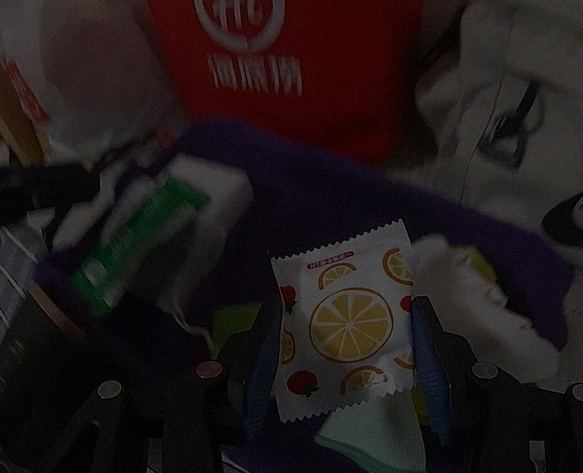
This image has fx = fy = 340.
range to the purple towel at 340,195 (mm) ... 267
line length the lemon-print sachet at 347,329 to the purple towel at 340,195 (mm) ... 169
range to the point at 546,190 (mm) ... 176
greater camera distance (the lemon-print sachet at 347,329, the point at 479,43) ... point at 479,43
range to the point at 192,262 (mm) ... 244
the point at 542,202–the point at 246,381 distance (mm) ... 212
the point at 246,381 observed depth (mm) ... 76
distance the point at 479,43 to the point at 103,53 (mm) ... 342
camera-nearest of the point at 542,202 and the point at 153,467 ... point at 153,467
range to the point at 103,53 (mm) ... 276
